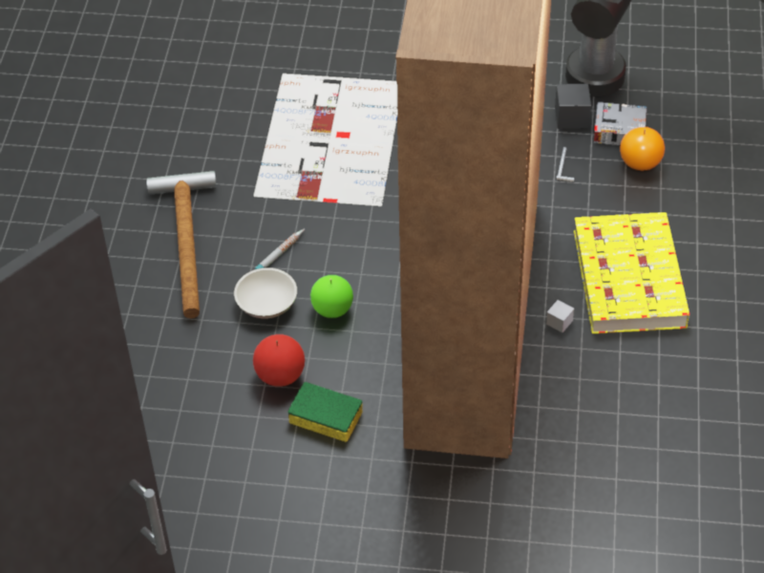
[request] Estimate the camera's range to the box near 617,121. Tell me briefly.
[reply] About 9.3 ft from the camera.
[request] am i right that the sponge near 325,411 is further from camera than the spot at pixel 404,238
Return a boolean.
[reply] true
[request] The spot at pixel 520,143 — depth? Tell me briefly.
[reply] 6.5 ft, roughly.
